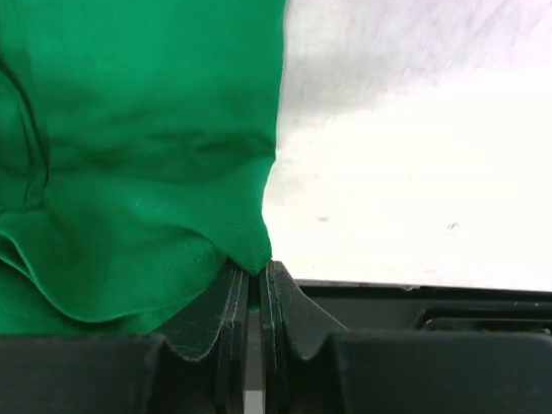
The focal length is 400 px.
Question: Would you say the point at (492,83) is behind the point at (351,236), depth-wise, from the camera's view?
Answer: No

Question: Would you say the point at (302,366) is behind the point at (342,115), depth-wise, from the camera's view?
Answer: No

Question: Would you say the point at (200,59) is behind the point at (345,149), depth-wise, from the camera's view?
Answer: No

